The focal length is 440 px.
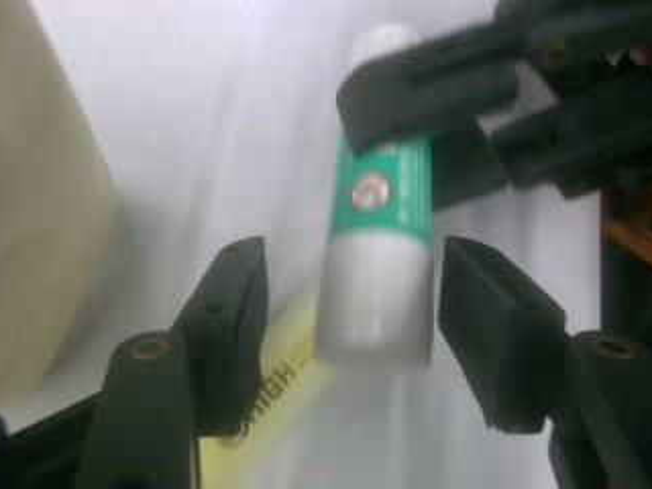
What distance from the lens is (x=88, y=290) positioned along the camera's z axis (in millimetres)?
136

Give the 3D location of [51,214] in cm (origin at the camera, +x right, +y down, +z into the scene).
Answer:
(-5.7, -0.6, 8.9)

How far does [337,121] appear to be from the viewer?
0.588ft

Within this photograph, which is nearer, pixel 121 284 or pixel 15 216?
pixel 15 216

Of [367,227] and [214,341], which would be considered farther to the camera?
[367,227]

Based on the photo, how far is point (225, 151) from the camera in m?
0.163

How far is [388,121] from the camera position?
0.104 metres

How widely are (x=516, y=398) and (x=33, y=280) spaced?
9.7 centimetres

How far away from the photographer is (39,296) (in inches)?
3.78

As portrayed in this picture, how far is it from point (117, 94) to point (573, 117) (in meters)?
0.153

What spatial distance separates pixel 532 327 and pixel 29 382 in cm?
11.7

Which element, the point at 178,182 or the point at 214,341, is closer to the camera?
the point at 214,341

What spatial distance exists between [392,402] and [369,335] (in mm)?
67

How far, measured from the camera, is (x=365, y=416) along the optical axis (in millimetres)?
147

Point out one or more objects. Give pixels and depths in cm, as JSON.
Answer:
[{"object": "glue stick", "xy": [379, 255], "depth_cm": 9.7}, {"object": "yellow highlighter", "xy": [282, 392], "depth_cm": 12.9}]

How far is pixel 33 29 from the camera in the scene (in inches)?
2.60

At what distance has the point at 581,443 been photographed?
2.67 inches

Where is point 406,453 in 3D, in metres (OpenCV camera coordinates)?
(0.027, 0.070, 0.147)
